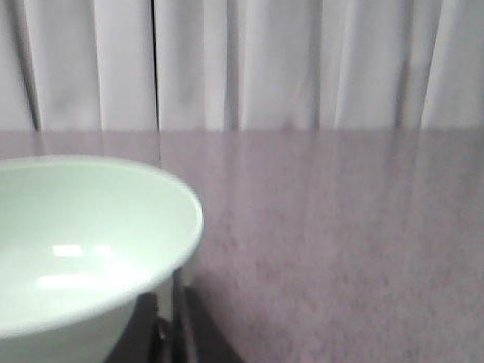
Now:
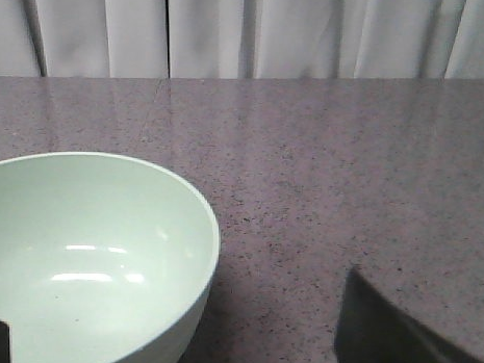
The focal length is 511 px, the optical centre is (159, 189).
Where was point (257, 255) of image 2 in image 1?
[245, 272]
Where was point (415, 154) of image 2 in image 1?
[396, 187]
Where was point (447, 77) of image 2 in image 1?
[422, 127]
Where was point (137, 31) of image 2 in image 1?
[128, 86]
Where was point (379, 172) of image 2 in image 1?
[362, 202]
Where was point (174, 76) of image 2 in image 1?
[163, 127]
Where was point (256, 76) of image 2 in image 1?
[241, 128]
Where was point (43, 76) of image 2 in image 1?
[37, 130]
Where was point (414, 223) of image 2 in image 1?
[399, 243]
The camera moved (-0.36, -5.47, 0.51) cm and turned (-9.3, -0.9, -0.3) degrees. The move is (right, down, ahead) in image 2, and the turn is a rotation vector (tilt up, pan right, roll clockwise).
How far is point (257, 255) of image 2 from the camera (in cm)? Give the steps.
In image 1: (245, 272)
Lens distortion: small
Corrected for the turn = (245, 272) rotated by (9.3, 0.9, 0.3) degrees = (252, 189)
Disparity in y = 189 - 255 = -66 px
Pixels from centre = 189 - 189 = 0 px
Depth = (focal length · move down - pixels from centre · move ahead) / disparity = (511 · (-5.47) - 0 · 0.51) / (-66) = (-2795.17 - 0) / (-66) = -2795.17 / (-66) = 42.4 cm
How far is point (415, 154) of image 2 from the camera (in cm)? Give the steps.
In image 1: (396, 187)
Lens distortion: small
Corrected for the turn = (396, 187) rotated by (9.3, 0.9, 0.3) degrees = (409, 104)
Disparity in y = 104 - 154 = -50 px
Pixels from centre = 104 - 189 = -85 px
Depth = (focal length · move down - pixels from centre · move ahead) / disparity = (511 · (-5.47) - (-85) · 0.51) / (-50) = (-2795.17 - (-43.35)) / (-50) = -2751.82 / (-50) = 55.0 cm
